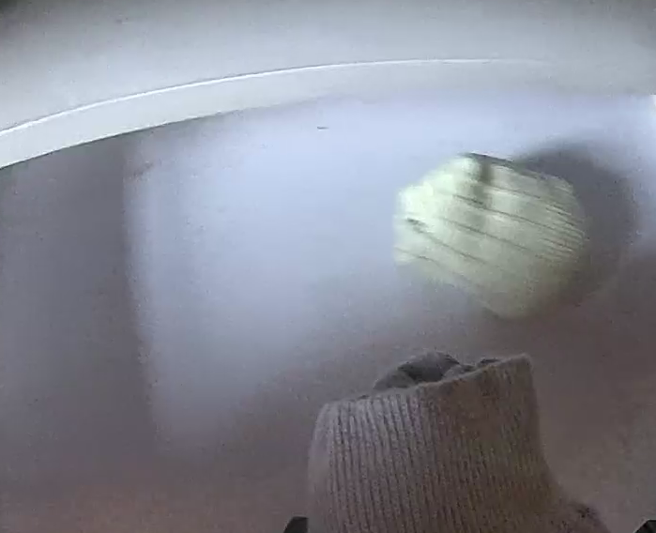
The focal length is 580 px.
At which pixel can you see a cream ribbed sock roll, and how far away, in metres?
(491, 245), 0.224 metres

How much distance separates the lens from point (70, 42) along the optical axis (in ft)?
0.55

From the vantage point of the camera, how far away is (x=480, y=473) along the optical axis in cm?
8.7

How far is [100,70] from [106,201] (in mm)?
86

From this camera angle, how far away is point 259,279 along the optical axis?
0.23 m

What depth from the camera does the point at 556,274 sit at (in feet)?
0.79

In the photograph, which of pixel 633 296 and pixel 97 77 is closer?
pixel 97 77

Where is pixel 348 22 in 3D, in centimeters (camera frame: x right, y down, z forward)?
(0.3, -8.1, 18.1)

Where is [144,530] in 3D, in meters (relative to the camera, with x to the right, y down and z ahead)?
(-0.074, 0.093, 0.192)

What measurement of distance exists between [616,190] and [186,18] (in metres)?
0.23

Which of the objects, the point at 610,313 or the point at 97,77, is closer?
the point at 97,77

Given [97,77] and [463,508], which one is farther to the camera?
[97,77]

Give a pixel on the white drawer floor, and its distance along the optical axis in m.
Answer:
[107, 375], 0.214 m

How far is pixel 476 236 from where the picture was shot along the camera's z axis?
0.734 feet

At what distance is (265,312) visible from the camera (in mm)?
229

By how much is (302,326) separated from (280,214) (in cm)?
5.1

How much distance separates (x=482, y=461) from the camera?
0.09 metres

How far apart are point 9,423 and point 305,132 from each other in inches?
7.06

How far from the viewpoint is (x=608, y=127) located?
29.3 cm
